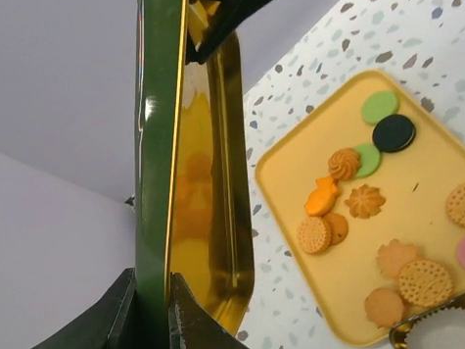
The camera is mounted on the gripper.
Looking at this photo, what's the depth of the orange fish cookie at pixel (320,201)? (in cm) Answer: 48.4 cm.
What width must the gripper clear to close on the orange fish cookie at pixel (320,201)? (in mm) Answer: 30 mm.
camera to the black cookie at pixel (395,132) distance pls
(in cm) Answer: 44.5 cm.
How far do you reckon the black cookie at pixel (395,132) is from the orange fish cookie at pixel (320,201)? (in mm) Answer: 115 mm.
